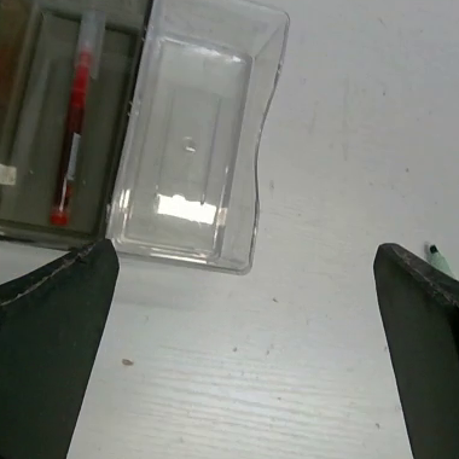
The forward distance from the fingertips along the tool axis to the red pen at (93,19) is 20.6 cm.
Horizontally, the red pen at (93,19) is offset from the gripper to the left.
